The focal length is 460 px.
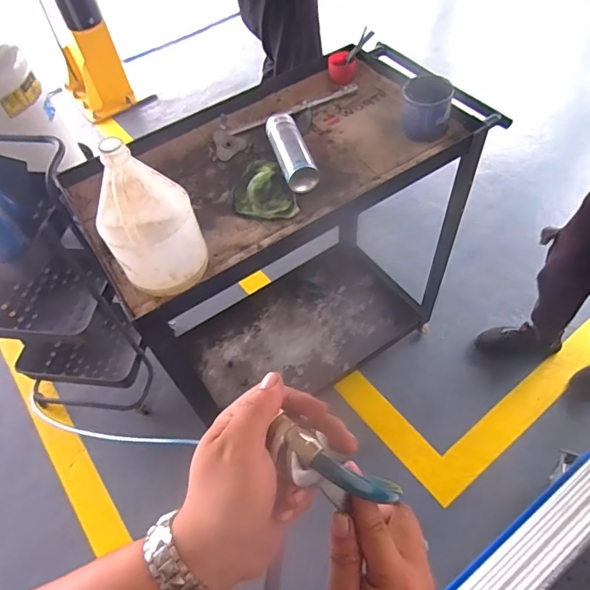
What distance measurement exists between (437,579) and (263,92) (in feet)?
4.366

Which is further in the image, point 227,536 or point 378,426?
point 378,426

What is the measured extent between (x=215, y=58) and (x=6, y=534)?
7.975ft

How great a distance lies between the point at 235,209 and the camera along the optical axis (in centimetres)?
92.0

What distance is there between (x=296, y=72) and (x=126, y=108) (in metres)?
1.320

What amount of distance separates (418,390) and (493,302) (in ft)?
1.411

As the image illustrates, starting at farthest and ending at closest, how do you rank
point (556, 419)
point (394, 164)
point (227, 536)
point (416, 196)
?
point (416, 196) → point (556, 419) → point (394, 164) → point (227, 536)

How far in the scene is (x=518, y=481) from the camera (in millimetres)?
1299

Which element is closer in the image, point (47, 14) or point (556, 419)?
point (556, 419)

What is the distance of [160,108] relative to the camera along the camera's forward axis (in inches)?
96.95

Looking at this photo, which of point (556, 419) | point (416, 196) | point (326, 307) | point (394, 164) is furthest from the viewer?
point (416, 196)

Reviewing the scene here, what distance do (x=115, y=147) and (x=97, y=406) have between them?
3.883ft

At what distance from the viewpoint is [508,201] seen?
1.836 m

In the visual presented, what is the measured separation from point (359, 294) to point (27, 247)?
3.449 feet

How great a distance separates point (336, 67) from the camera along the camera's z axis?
1.119m

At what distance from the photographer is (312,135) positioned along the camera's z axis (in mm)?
1048

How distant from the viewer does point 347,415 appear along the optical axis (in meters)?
1.466

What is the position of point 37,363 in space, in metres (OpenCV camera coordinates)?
(-0.845, 0.225, 1.516)

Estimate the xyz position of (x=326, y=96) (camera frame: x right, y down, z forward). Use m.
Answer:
(0.075, -0.469, 1.091)

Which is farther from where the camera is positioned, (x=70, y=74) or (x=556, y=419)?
(x=70, y=74)

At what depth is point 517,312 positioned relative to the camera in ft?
5.498

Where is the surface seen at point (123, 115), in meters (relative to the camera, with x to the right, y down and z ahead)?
(-0.912, -0.955, 2.465)

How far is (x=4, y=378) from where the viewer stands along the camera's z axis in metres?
1.637
